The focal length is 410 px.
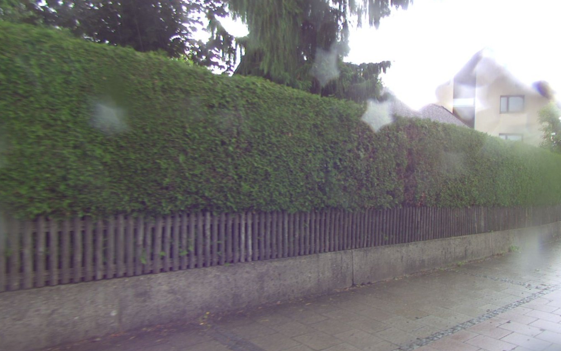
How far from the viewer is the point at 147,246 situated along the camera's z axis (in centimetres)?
397

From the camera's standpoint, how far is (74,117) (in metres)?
3.54

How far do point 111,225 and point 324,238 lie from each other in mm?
2729

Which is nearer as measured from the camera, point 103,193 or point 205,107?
point 103,193

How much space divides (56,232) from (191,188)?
1.24 metres

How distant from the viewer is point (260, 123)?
4.72m

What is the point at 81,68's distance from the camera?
360 cm

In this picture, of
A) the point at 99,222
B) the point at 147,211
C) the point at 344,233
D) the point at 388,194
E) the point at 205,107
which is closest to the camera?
the point at 99,222

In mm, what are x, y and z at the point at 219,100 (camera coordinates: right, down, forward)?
(-631, -749, 4382)

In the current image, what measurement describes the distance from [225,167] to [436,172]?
4291 millimetres

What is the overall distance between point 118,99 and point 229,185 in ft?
4.46

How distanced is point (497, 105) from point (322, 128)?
32083 mm

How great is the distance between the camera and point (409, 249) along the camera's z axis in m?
6.60

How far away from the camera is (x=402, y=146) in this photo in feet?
21.0

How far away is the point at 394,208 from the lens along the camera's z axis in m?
6.41

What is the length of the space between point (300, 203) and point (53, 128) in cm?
280

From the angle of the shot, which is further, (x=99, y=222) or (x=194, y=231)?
(x=194, y=231)

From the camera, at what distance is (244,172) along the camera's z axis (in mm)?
4609

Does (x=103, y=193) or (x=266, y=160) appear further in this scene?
(x=266, y=160)

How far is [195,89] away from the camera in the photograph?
4233mm

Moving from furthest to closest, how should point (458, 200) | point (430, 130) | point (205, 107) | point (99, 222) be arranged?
point (458, 200), point (430, 130), point (205, 107), point (99, 222)

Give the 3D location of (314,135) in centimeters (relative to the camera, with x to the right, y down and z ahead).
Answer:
(44, -49, 529)

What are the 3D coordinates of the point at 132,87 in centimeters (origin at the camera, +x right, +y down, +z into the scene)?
(-134, -77, 384)
